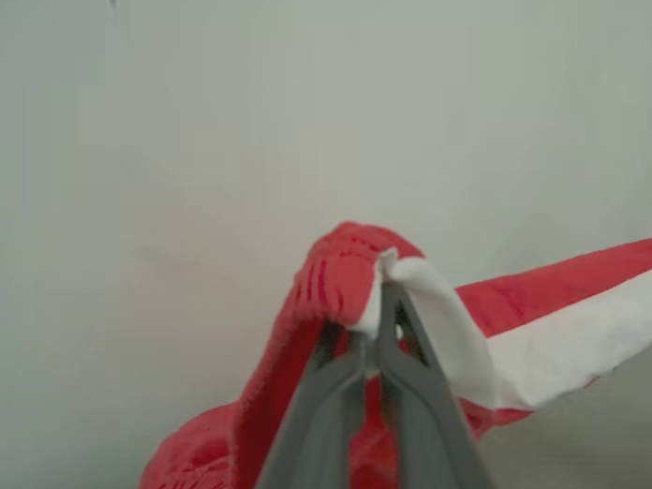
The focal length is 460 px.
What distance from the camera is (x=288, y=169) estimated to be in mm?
361

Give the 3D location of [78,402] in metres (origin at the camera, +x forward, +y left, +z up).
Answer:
(0.328, 0.174, -0.112)

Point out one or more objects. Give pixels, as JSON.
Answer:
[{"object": "garment", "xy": [585, 328]}]

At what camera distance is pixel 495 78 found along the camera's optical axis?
462 millimetres

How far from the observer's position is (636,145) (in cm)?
69.6

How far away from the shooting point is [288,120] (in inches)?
13.67

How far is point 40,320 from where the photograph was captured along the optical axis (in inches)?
11.70

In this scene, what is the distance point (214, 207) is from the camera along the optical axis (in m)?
0.34

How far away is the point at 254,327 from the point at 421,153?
8.80 inches

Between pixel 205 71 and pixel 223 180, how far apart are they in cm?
7.3

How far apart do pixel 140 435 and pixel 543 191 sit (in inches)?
21.01

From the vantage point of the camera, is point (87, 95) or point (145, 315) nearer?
point (87, 95)

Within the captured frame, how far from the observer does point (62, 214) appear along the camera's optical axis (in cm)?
28.5

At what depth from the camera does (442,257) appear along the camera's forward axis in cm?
50.8

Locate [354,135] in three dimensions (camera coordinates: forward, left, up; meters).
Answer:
(0.386, -0.025, 0.091)

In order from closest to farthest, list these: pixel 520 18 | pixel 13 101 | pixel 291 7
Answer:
1. pixel 13 101
2. pixel 291 7
3. pixel 520 18

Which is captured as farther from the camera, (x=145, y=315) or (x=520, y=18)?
(x=520, y=18)

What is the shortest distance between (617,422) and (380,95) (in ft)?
1.10
